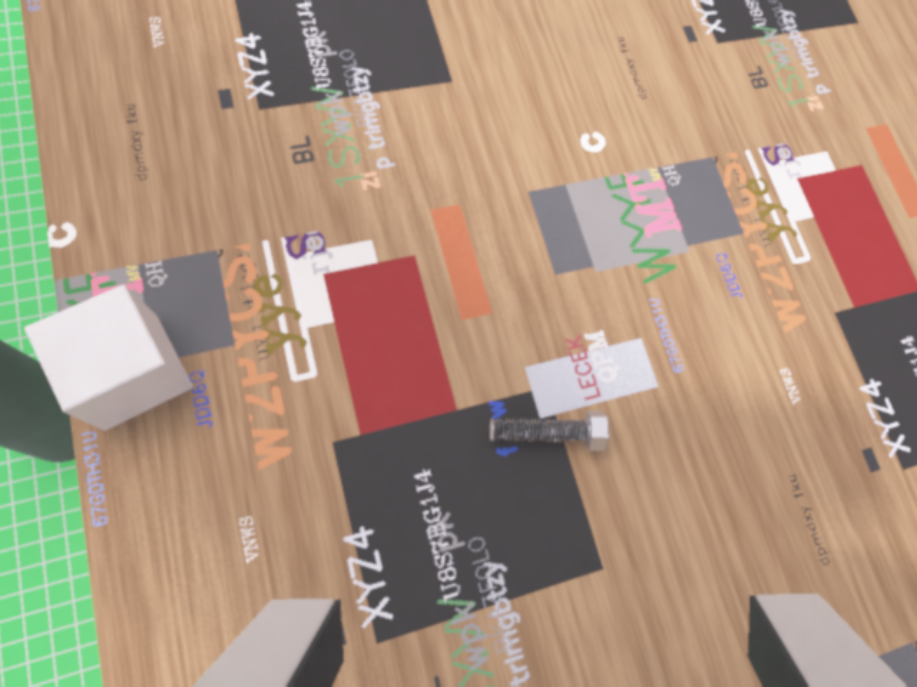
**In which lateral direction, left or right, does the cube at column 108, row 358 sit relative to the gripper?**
left

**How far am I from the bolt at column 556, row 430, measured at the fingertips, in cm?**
14.0 centimetres

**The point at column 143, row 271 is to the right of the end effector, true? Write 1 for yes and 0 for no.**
0

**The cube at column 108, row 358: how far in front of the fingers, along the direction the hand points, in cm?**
10.8 centimetres

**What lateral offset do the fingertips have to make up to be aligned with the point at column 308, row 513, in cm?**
left: 7.7 centimetres

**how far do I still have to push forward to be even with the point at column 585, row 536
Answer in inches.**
5.2 inches

